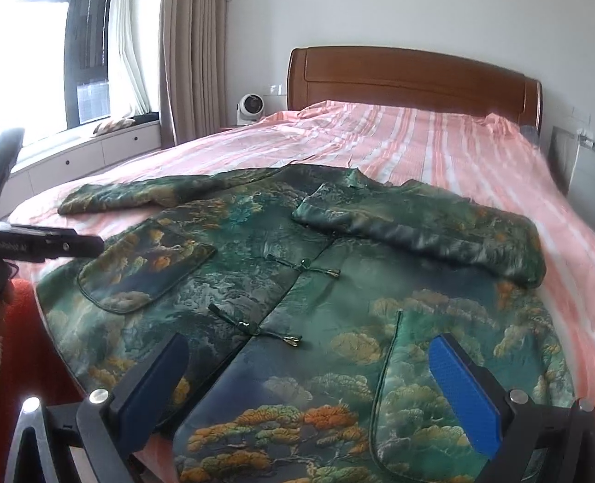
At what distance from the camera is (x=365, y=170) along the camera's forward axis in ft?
2.581

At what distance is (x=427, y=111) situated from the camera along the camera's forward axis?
1484 millimetres

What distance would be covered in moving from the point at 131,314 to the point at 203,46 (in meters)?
2.583

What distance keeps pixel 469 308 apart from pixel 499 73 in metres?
1.934

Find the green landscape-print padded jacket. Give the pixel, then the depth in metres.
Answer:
(303, 286), 0.275 metres

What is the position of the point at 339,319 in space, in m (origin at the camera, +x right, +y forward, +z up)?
(0.036, 0.239, -0.068)

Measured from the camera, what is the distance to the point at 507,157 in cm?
113.5

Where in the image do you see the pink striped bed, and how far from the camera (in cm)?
[442, 139], 126.7 cm

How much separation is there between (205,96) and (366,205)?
2385 mm

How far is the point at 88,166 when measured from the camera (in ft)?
5.239

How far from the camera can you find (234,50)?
2.153 m

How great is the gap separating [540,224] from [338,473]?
0.683 metres

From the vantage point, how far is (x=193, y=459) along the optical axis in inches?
4.77

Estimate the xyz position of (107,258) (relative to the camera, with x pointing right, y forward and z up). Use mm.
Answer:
(-233, 293, -18)

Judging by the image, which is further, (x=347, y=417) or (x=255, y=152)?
(x=255, y=152)

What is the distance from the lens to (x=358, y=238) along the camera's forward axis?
0.350m

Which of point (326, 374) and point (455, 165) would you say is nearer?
point (326, 374)

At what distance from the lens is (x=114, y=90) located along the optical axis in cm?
209.9
